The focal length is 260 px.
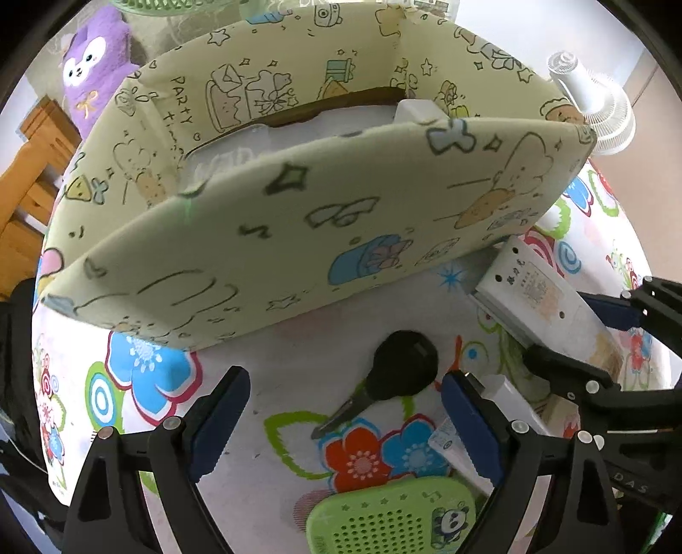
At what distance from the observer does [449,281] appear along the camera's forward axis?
13.5 cm

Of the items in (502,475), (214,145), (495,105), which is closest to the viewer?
(502,475)

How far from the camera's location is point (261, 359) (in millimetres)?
124

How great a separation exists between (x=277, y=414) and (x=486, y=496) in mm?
126

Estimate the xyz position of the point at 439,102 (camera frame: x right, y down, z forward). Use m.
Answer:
(0.061, -0.124, 0.124)

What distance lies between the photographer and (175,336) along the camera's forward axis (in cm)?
8.5

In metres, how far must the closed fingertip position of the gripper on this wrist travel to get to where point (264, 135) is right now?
0.16

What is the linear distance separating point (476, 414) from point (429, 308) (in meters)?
0.07

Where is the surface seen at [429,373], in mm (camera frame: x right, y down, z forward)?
(42, 38, 121)

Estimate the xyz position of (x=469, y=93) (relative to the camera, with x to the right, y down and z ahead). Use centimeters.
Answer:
(6.9, -11.2, 9.8)

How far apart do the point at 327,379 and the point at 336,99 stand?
0.19 m

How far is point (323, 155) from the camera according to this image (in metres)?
0.04

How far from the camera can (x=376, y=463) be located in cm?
11.1

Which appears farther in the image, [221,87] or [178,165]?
[178,165]

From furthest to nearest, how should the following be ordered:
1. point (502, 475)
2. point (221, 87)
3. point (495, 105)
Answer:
point (221, 87), point (495, 105), point (502, 475)

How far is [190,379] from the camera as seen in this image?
121 millimetres

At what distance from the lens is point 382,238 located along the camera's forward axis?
71 mm

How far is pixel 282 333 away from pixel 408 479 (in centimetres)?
10.0

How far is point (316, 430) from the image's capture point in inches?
4.54

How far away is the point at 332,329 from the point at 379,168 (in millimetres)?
95

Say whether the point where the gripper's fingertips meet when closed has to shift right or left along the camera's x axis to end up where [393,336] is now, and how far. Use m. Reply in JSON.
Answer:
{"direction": "right", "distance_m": 0.025}

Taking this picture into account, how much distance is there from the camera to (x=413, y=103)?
0.388 feet

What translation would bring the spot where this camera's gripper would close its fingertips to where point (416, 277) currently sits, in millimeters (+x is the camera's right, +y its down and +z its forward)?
(39, -46, 5)

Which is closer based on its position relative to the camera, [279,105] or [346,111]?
[279,105]

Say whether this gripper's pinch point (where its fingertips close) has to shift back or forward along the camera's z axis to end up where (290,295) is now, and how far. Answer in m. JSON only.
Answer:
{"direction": "back", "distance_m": 0.041}

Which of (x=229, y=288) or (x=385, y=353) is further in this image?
(x=385, y=353)

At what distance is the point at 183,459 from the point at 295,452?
0.229 ft
